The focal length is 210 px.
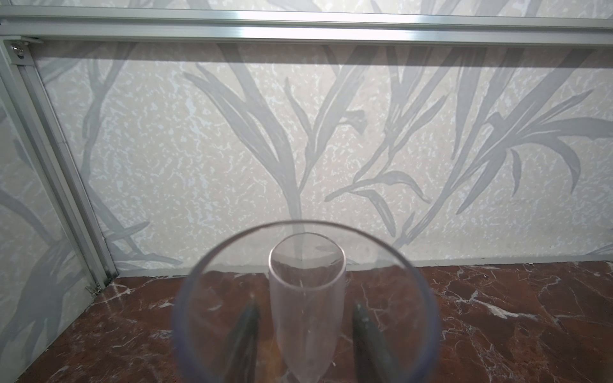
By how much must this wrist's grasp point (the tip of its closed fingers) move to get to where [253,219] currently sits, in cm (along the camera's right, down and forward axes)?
(-10.4, 0.3, 33.7)

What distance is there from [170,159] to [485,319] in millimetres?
574

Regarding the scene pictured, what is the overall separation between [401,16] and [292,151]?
241 mm

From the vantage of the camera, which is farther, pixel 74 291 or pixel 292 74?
pixel 74 291

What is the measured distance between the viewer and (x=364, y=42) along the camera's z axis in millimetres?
313

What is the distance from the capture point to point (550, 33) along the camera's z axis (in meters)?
0.32

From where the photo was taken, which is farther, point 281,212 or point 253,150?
point 281,212

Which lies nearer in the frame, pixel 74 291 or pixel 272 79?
pixel 272 79

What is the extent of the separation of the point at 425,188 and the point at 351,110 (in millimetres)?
211

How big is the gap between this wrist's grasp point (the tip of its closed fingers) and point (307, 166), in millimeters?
319

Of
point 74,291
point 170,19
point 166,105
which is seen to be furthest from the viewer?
point 74,291

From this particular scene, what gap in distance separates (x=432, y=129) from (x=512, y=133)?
15.6 cm

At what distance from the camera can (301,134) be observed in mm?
378

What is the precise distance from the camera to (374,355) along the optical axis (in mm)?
62

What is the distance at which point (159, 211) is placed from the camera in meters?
0.41

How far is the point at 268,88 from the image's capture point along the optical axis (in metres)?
0.35

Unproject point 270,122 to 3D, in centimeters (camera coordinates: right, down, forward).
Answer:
(-5.9, -10.9, 36.8)

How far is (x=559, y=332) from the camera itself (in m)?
0.32

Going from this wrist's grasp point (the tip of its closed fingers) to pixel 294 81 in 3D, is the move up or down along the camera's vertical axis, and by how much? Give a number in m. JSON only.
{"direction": "up", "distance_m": 0.216}

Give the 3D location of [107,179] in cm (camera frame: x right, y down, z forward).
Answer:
(-35.6, -1.9, 38.5)

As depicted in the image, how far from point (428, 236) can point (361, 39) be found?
385 mm

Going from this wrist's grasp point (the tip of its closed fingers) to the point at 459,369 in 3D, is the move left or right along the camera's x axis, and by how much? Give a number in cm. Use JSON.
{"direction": "right", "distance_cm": 19.8}

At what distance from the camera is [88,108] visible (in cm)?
34.2

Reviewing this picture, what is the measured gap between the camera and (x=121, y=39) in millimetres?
305

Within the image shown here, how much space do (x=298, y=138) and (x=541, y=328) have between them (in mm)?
464

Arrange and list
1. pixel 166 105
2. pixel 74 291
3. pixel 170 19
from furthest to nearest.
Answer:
pixel 74 291
pixel 166 105
pixel 170 19

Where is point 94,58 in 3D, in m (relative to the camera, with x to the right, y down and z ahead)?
(-0.314, -0.184, 0.318)
